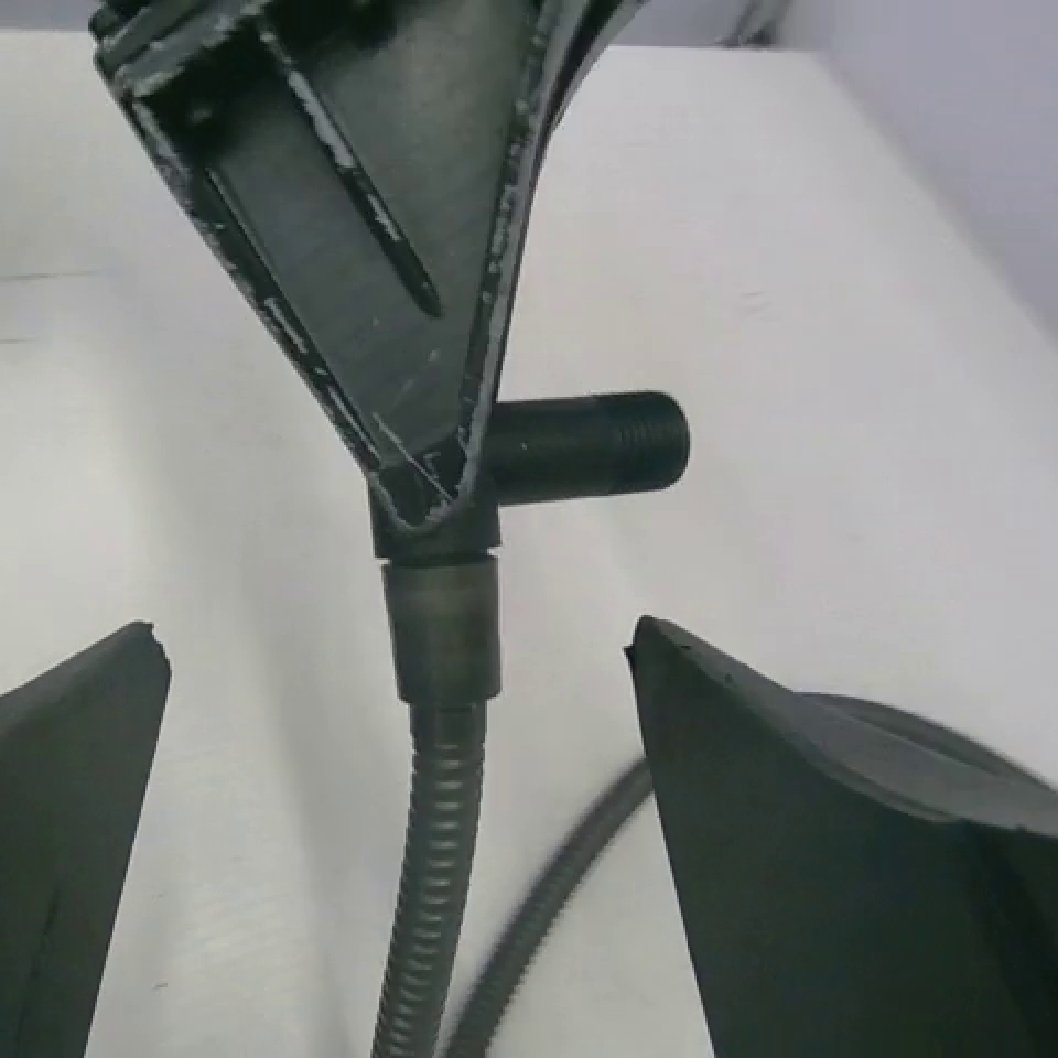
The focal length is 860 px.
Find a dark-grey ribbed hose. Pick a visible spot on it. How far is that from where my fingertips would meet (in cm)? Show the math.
Where the fingertips would meet: pixel (400, 642), depth ≈ 14.9 cm
Dark-grey ribbed hose: pixel (446, 776), depth ≈ 15.9 cm
Ahead = object depth − fingertip depth = 15.9 − 14.9 = 1.0 cm
Right of the fingertips ≈ 0.8 cm
Down from the fingertips ≈ 2.6 cm
Distance = √(ahead² + right² + down²) = √(1.0² + 0.8² + 2.6²) = 2.9 cm
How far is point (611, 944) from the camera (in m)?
0.319
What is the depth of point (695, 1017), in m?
0.312
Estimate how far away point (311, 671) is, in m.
0.350
